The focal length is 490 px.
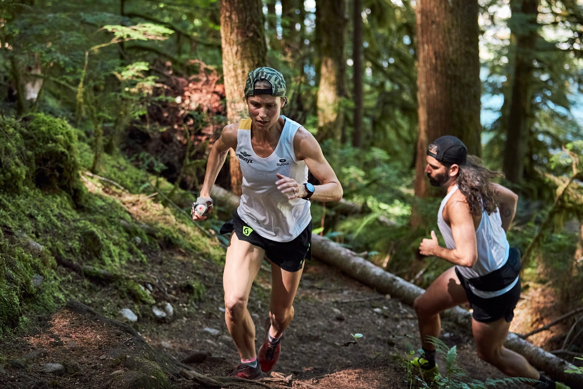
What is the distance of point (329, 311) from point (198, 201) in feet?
11.8

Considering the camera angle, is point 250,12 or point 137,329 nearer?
point 137,329

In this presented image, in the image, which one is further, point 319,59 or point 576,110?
point 576,110

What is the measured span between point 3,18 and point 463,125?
7289 mm

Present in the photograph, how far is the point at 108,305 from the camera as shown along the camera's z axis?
15.9 ft

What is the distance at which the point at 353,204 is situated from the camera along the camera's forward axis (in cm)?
1082

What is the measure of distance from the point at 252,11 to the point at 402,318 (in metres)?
4.89

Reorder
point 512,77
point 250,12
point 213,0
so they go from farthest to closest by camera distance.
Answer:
1. point 512,77
2. point 213,0
3. point 250,12

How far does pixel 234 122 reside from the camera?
7.04m

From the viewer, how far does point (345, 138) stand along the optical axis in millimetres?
14430

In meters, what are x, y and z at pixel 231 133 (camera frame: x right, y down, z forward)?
(-0.50, -0.51, 4.07)

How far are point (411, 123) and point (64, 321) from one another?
15676 millimetres

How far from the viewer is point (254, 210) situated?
13.4 ft

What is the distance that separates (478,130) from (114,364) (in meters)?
6.83

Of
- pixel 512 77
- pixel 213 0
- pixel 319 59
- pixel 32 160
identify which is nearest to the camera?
pixel 32 160

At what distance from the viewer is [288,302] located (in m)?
4.28

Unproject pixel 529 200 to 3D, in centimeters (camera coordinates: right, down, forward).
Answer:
(727, 18, 1490)

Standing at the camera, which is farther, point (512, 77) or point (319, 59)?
point (512, 77)

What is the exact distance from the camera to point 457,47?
799 centimetres

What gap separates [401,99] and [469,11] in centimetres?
915

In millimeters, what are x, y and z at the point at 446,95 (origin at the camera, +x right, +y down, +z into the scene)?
(2574, -1639, 8117)

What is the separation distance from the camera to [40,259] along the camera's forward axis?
449cm

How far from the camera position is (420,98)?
8.53 meters
